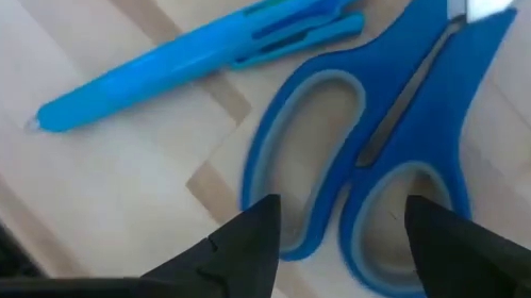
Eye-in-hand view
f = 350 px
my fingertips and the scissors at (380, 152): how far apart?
2.1 centimeters.
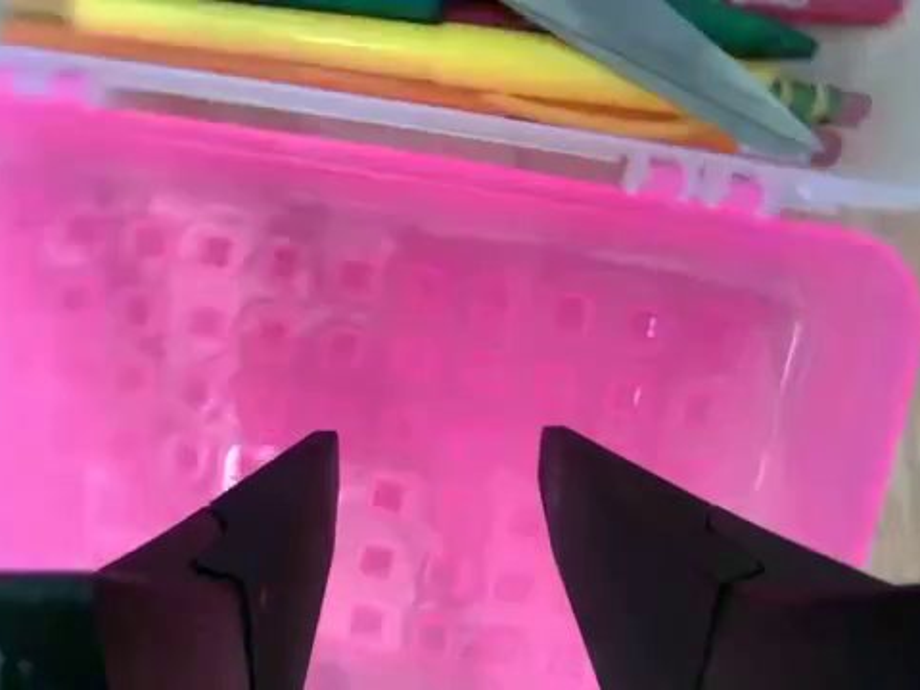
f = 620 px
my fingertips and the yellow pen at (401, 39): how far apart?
8.7 centimeters.
